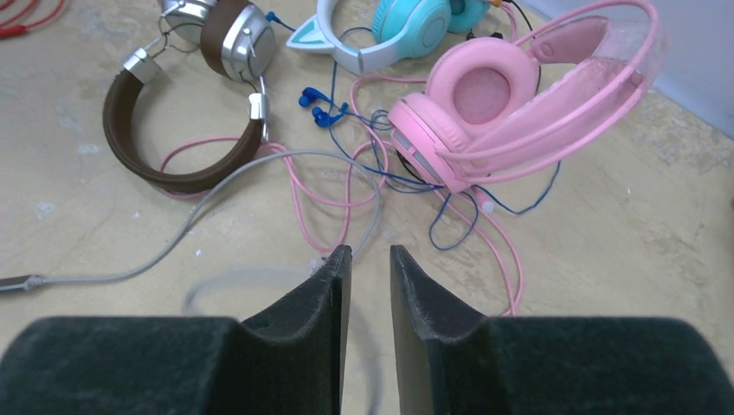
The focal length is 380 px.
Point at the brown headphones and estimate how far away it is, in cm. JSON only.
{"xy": [222, 25], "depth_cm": 34.4}
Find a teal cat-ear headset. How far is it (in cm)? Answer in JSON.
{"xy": [411, 25], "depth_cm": 37.4}
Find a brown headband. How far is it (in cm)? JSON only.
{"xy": [189, 183], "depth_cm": 34.3}
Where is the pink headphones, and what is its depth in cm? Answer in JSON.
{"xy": [454, 125], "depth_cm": 30.0}
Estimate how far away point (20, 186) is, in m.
0.358
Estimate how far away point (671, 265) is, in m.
0.406
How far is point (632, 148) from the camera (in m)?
0.439
